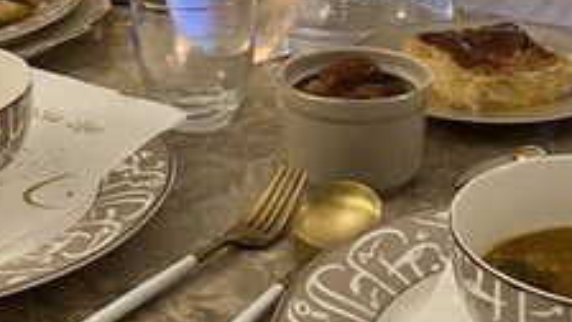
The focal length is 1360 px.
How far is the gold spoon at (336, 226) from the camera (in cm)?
70.5
